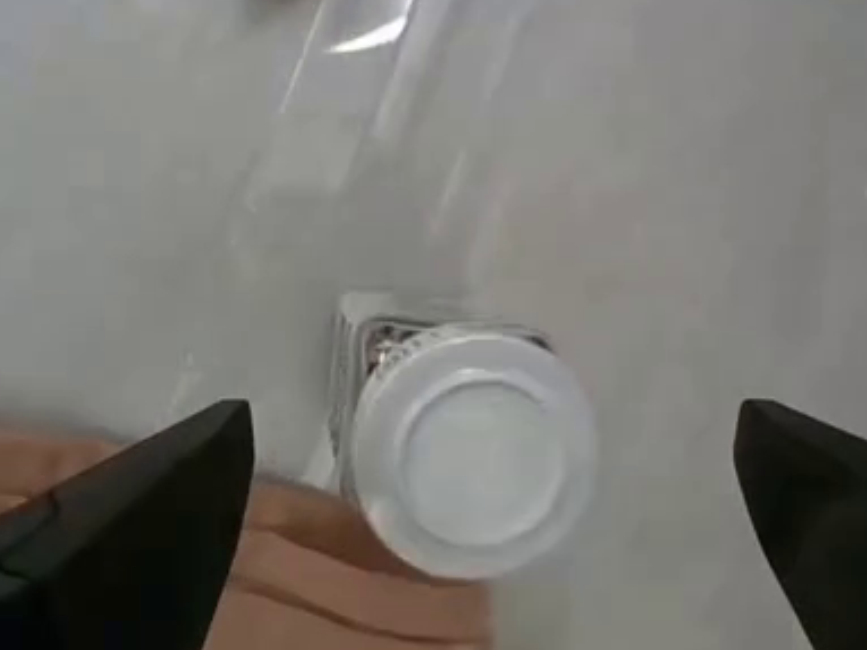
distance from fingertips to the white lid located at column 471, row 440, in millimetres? 18 millimetres.
